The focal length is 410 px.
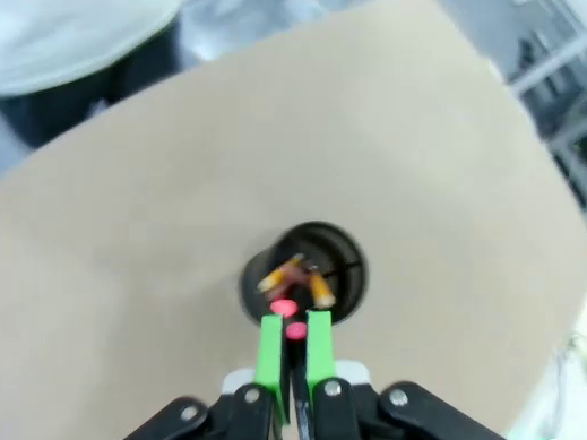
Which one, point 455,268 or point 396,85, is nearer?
point 455,268

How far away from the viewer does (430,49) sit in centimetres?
57.4

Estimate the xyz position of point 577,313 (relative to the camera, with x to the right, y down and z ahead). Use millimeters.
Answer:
(462, 150, 545)

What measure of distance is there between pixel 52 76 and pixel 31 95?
0.064 meters

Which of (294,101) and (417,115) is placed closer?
(294,101)

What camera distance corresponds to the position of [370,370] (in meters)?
0.408

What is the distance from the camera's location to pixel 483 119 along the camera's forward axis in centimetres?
57.2

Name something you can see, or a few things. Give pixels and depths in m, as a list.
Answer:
- pen holder [350,277]: 0.337 m

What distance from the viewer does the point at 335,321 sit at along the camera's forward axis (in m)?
0.316

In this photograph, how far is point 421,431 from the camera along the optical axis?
3.47 inches

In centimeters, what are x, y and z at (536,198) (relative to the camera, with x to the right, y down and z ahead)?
(38.4, -3.6, 57.2)

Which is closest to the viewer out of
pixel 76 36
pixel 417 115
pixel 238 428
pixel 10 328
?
pixel 238 428

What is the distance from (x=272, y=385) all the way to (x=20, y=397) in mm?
316

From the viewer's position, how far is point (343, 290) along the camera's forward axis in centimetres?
33.9

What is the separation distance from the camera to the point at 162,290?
1.189ft

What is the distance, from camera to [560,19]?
108.89 inches

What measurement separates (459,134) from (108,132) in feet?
1.492

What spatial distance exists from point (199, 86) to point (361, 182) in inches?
8.32
